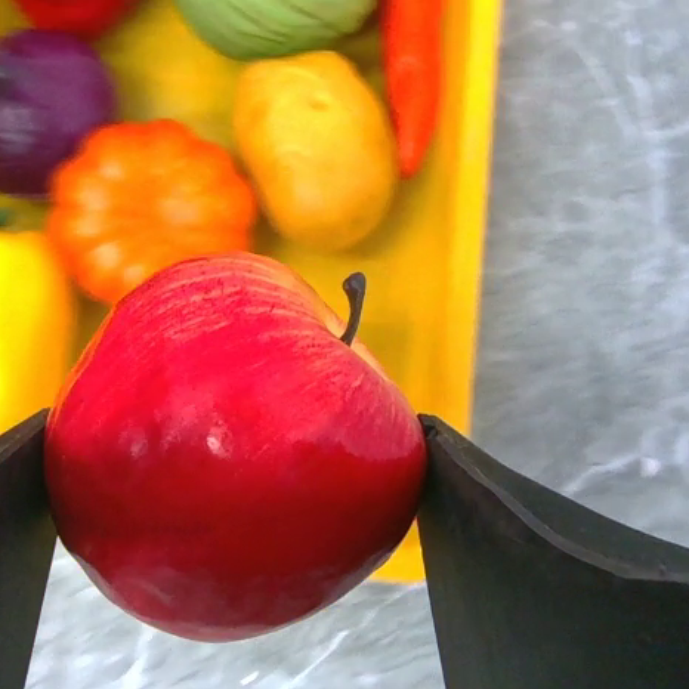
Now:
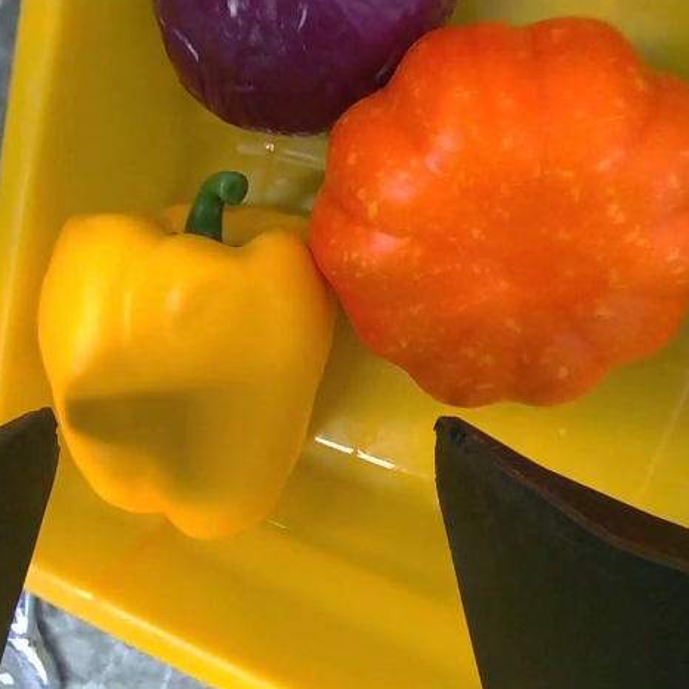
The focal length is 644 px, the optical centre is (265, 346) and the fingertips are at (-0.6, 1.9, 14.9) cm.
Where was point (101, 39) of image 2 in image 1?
out of view
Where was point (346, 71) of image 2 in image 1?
[63, 154]
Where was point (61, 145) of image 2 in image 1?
out of view
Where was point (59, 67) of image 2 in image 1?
out of view
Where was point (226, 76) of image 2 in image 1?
out of view
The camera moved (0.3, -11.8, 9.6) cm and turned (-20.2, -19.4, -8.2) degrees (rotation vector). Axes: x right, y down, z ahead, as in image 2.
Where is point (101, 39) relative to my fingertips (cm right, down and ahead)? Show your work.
In image 1: out of view, so can't triangulate
Depth by eye ≈ 15.7 cm
Right of the camera = (x − centre x) × depth / focal length = (101 − 265) × 15.7 / 644 = -4.0 cm
Down from the camera = (y − centre y) × depth / focal length = (39 − 346) × 15.7 / 644 = -7.5 cm
From the fingertips = (right, down, depth) − fingertips = (-4.0, -7.5, 15.7) − (-0.6, 1.9, 14.9) = (-3.4, -9.4, 0.8) cm
Between the fingers? no
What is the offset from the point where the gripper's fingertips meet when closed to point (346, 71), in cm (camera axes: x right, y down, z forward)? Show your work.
In image 1: (63, 154)
Lens distortion: small
With the camera's turn undone = (63, 154) rotated by (20.2, 19.4, 8.2) degrees = (324, -137)
Disparity in y = -137 − 71 = -208 px
Pixels from centre = -137 − 346 = -483 px
Depth = (focal length × move down − pixels from centre × move ahead) / disparity = (644 × (-11.8) − (-483) × 9.6) / (-208) = (-7599.2 − (-4636.8)) / (-208) = -2962.4 / (-208) = 14.2 cm
Right of the camera = (x − centre x) × depth / focal length = (346 − 265) × 14.2 / 644 = 1.8 cm
Down from the camera = (y − centre y) × depth / focal length = (71 − 346) × 14.2 / 644 = -6.1 cm
From the fingertips = (right, down, depth) − fingertips = (1.8, -6.1, 14.2) − (-0.6, 1.9, 14.9) = (2.4, -8.0, -0.7) cm
Between the fingers? no
